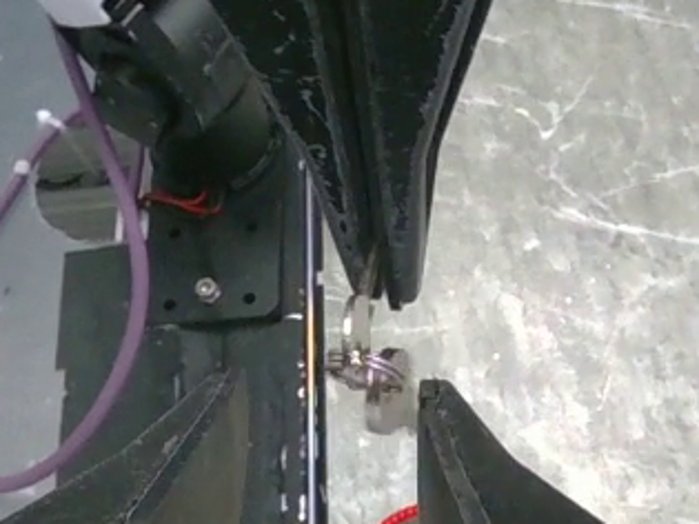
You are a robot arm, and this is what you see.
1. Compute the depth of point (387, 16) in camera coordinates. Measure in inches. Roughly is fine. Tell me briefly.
Seen from the camera, point (387, 16) lies at a depth of 5 inches.
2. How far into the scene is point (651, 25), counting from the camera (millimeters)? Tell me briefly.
From the lens, point (651, 25) is about 521 millimeters away.
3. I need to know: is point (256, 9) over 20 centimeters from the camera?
No.
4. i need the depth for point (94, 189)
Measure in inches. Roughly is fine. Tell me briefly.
The camera is separated from point (94, 189) by 20 inches.
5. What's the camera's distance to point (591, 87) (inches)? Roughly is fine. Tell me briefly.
Looking through the camera, point (591, 87) is about 20 inches away.
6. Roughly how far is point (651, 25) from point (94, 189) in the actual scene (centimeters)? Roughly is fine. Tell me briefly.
Between point (651, 25) and point (94, 189), the distance is 31 centimeters.
